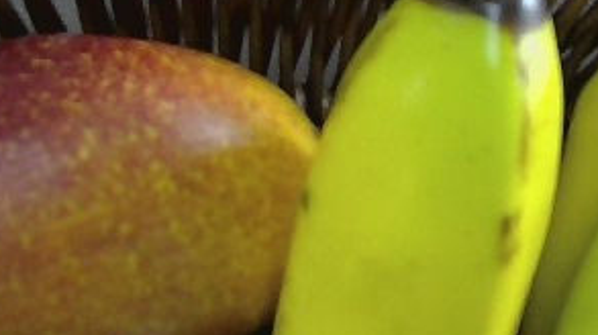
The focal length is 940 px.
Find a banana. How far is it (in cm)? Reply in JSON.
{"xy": [431, 184], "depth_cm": 11.3}
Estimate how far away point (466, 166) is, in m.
0.112
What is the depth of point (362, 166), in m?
0.118
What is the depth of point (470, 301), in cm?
11.3
